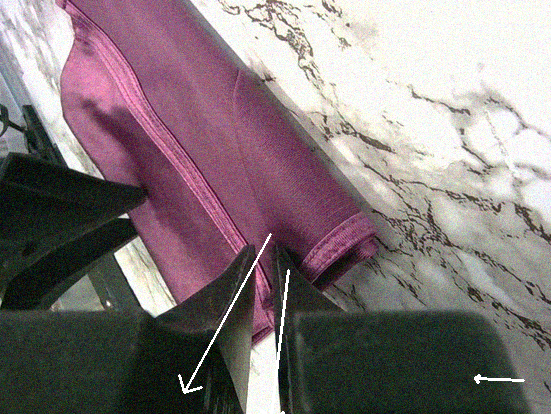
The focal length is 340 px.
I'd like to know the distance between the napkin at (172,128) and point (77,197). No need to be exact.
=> roughly 80 mm
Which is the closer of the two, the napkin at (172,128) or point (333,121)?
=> Point (333,121) is nearer the lens.
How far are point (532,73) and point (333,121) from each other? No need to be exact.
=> Estimated: 56 mm.
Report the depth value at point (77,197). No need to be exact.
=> The camera is 209 mm from point (77,197).
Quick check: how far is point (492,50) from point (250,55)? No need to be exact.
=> Roughly 87 mm in a straight line.
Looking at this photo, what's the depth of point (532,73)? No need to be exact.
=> Maybe 76 mm.
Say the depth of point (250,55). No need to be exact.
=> 136 mm.
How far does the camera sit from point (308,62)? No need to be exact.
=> The camera is 117 mm from point (308,62).
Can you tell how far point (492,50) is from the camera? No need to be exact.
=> I'd say 79 mm.
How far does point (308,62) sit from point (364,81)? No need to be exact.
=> That's roughly 24 mm.
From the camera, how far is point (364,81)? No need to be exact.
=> Close to 105 mm.
